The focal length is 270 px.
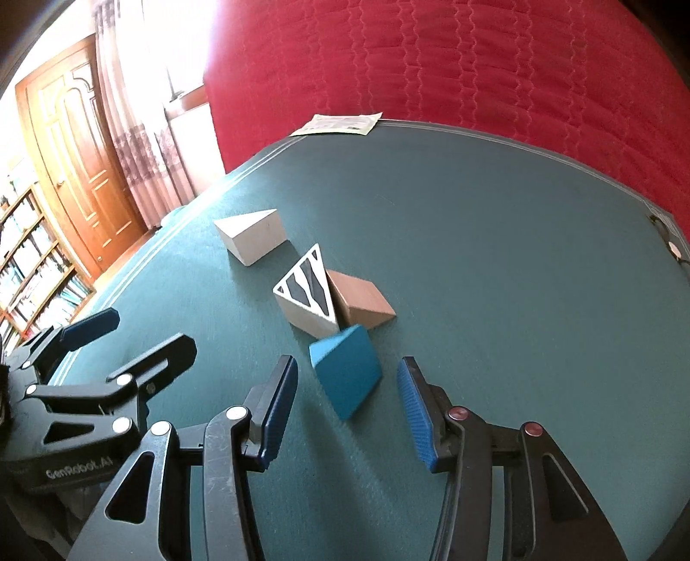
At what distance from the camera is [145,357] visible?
0.092 meters

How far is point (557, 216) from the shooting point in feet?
0.632

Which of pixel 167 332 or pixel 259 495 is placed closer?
pixel 259 495

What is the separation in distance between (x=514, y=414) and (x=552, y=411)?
0.081 ft

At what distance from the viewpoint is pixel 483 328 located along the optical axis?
5.42 inches

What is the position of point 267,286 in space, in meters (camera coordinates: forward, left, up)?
(0.180, 0.054, 0.004)

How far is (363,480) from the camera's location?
0.319 ft

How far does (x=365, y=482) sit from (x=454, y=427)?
55 millimetres

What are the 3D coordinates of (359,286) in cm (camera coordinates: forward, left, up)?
(15.0, -0.8, 0.3)

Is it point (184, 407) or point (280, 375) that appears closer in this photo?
point (280, 375)

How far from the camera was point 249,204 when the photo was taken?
0.867 feet

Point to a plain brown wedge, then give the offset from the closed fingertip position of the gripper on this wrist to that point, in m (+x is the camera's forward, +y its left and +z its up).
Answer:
[362, 300], offset (0.011, -0.008, 0.033)

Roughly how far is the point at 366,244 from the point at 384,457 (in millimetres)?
143

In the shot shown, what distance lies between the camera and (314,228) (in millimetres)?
217

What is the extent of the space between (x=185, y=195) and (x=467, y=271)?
201.3 cm

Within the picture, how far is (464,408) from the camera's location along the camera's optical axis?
0.077 metres

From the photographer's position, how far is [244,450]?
0.211 ft

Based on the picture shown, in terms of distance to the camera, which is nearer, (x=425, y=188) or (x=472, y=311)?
(x=472, y=311)
